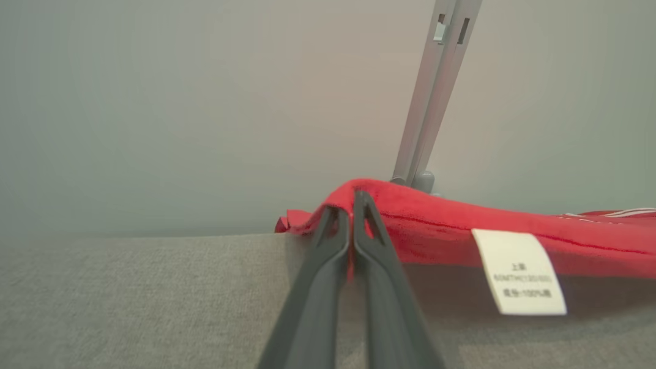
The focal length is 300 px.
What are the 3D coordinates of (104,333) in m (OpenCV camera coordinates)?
(-0.102, 0.068, 0.137)

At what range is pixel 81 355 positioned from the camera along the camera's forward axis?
0.126 meters

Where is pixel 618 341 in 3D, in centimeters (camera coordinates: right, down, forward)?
(16.0, 8.6, 15.0)

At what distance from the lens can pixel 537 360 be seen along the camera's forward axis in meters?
0.139

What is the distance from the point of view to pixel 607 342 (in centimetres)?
14.9

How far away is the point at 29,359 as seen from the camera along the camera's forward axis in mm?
121

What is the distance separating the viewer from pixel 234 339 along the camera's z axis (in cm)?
13.8

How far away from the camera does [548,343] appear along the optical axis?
147 millimetres

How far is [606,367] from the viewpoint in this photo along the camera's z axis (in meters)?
0.136

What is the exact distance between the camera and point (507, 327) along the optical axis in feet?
0.505

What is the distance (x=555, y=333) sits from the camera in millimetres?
152

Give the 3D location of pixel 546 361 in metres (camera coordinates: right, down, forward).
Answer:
(0.107, 0.087, 0.138)
